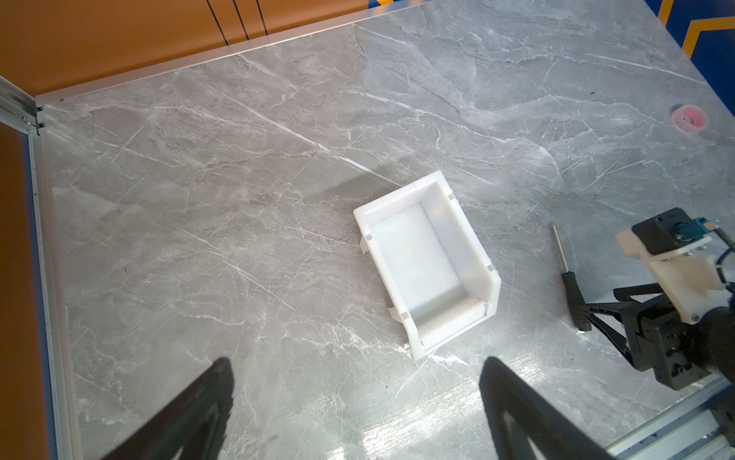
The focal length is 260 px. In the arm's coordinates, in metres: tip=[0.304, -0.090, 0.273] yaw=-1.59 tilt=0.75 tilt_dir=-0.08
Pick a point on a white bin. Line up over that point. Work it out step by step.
White bin: at (414, 255)
Where the gripper would land: (352, 325)
Gap right in the picture: about 0.087 m
Gap up in the picture: about 0.088 m
Picture right, in the arm's axes = (cos(yaw), sin(yaw)) = (cos(-1.59), sin(-1.59)) = (-0.019, -1.000)
Picture up, in the arm's axes = (-sin(yaw), cos(yaw)) = (1.000, -0.019)
Move = gap right * picture right + gap up * picture up = 0.087 * (-0.019, -1.000) + 0.088 * (1.000, -0.019) = (0.086, -0.089) m
New position = tip + move = (0.304, -0.090) + (0.086, -0.089) = (0.390, -0.179) m
Length of the move = sqrt(0.086^2 + (-0.089)^2) = 0.124 m
Lined up already (within 0.02 m)? 0.124 >= 0.02, so no
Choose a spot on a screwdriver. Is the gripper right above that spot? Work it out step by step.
Screwdriver: at (573, 294)
Where the gripper would land: (352, 325)
Gap right in the picture: about 0.307 m
Gap up in the picture: about 0.037 m
Picture right, in the arm's axes = (cos(yaw), sin(yaw)) = (cos(-1.59), sin(-1.59)) = (-0.019, -1.000)
Picture up, in the arm's axes = (-sin(yaw), cos(yaw)) = (1.000, -0.019)
Move = gap right * picture right + gap up * picture up = 0.307 * (-0.019, -1.000) + 0.037 * (1.000, -0.019) = (0.031, -0.308) m
New position = tip + move = (0.304, -0.090) + (0.031, -0.308) = (0.335, -0.398) m
Length of the move = sqrt(0.031^2 + (-0.308)^2) = 0.310 m
Lined up (within 0.02 m)? 0.310 >= 0.02, so no
